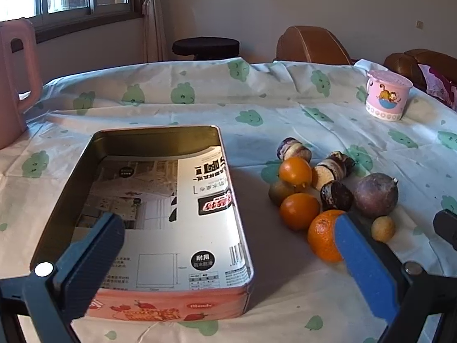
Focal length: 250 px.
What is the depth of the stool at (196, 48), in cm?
211.4
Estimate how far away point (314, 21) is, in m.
2.200
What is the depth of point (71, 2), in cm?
129.0
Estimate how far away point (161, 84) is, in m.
0.444
